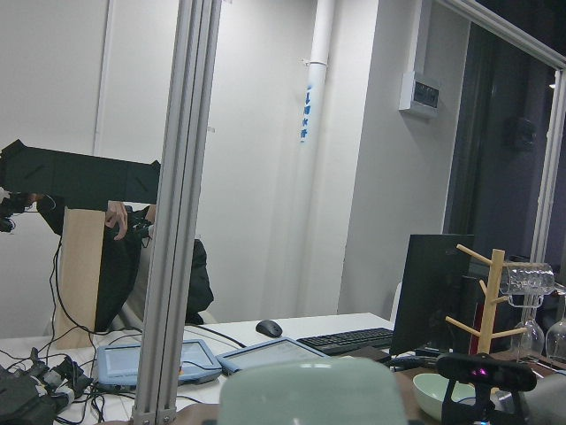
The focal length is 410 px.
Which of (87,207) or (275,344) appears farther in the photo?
(275,344)

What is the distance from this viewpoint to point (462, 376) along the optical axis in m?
0.397

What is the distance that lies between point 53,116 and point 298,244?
5.332 ft

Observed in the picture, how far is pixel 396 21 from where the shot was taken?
2.565 meters

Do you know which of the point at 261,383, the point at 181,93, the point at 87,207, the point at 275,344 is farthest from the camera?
the point at 275,344

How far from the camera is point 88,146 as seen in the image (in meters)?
2.306

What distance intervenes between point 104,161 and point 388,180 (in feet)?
6.297

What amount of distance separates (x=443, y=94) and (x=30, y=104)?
2.561 metres

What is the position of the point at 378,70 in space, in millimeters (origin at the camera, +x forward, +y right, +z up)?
(2520, 579, 885)

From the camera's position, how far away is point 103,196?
3.825 feet

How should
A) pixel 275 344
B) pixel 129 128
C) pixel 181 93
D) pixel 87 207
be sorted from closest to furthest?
1. pixel 181 93
2. pixel 87 207
3. pixel 275 344
4. pixel 129 128

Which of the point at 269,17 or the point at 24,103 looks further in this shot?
the point at 269,17

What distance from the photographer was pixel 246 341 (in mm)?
1357

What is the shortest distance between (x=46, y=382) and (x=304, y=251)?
79.57 inches

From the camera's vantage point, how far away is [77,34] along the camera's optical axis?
7.246 ft

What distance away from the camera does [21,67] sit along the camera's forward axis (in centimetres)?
209.6

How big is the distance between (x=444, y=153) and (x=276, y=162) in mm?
1207

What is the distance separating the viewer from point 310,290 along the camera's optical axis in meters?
2.740

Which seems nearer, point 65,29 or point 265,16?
point 65,29

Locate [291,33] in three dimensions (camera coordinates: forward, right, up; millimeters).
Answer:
(2875, 55, 1269)

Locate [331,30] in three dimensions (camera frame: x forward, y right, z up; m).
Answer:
(2.748, 0.319, 1.231)

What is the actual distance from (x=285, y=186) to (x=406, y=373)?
6.569 feet

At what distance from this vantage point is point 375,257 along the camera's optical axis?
2.677 meters
